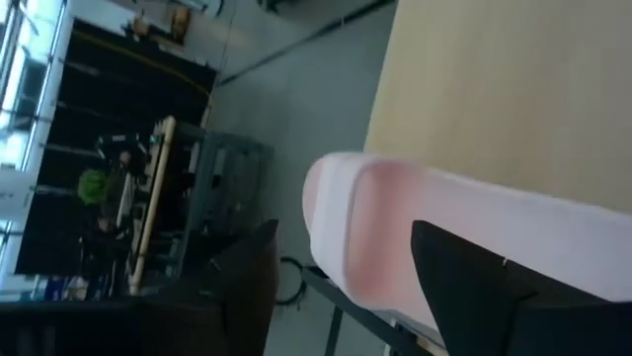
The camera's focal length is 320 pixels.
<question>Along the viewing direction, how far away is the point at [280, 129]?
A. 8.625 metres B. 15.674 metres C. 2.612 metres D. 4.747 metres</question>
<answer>C</answer>
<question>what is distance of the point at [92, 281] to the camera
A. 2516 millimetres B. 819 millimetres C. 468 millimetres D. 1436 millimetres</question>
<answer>A</answer>
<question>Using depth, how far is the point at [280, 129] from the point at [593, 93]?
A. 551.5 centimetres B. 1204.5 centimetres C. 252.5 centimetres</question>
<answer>C</answer>
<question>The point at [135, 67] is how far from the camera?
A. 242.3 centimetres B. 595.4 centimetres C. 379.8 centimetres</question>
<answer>C</answer>
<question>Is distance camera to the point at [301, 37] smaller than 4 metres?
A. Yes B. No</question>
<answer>A</answer>
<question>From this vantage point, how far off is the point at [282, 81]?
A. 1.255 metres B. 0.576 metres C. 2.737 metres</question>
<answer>C</answer>
